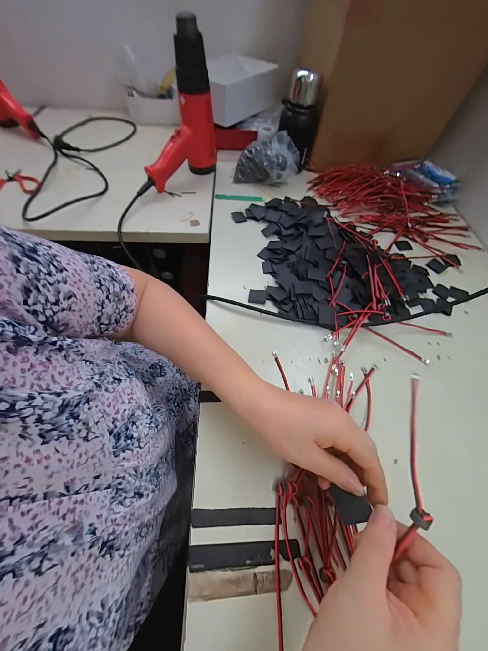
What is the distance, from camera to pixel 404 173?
55.5cm

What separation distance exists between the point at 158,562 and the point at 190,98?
33.15 inches

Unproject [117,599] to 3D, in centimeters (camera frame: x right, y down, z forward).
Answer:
(-10.6, 22.9, 19.1)

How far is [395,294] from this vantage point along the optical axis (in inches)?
15.89

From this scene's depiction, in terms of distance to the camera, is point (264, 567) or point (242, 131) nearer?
point (264, 567)

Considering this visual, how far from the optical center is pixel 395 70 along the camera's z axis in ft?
1.437

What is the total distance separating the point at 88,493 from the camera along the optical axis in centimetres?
17.9

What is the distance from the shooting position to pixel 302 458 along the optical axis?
7.84 inches

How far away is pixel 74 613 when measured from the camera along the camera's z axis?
161 mm

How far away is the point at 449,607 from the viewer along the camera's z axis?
0.475ft

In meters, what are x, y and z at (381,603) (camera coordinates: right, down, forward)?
(0.093, 0.188, 0.155)

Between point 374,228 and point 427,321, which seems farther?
point 374,228

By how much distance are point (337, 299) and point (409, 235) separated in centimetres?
27.7

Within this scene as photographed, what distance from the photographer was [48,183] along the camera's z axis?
0.523 meters

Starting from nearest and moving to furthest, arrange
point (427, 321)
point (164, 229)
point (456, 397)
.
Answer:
point (456, 397) < point (427, 321) < point (164, 229)

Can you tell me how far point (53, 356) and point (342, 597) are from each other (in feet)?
0.939

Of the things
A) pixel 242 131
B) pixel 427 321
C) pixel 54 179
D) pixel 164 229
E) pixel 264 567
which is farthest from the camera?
pixel 242 131

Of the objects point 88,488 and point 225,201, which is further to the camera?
point 225,201

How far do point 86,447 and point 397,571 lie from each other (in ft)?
0.862

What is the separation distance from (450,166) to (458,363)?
578 mm

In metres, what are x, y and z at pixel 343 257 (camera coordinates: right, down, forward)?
(0.181, -0.124, 0.417)

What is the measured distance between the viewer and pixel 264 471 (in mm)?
278

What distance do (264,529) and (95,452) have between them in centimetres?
19.5
